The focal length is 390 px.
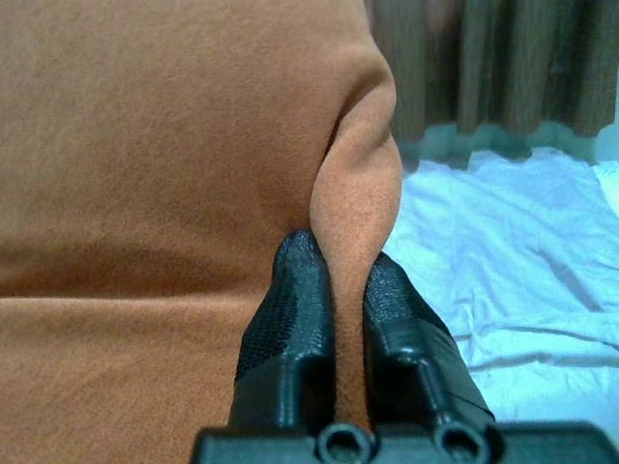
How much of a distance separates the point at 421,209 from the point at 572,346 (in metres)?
0.38

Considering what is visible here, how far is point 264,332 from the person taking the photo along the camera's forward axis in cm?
6.3

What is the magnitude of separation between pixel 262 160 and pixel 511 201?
70.3 cm

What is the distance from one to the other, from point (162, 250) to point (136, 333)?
22 mm

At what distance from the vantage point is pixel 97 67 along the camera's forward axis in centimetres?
9.2

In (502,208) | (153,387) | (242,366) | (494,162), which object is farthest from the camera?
(494,162)

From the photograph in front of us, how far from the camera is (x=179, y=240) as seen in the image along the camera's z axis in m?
0.10

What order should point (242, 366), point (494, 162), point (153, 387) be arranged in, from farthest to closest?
point (494, 162) > point (153, 387) > point (242, 366)

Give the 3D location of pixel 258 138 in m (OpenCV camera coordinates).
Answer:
(-0.013, -0.022, 0.095)

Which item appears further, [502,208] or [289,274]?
[502,208]

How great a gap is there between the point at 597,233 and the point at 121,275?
2.376 ft

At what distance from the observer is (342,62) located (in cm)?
9.9

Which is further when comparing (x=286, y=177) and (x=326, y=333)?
(x=286, y=177)

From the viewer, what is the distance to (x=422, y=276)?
0.56 m

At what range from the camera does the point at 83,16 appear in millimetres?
94

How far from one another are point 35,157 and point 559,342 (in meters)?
0.45

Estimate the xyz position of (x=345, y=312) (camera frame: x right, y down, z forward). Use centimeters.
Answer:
(0.6, 1.5, 7.0)

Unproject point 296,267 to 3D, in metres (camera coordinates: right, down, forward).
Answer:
(-0.003, 0.007, 0.076)

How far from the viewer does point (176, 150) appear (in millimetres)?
94

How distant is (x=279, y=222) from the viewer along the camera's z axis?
0.10 meters

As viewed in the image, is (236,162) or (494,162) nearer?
(236,162)

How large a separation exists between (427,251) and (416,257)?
24 mm

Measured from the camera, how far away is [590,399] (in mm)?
378
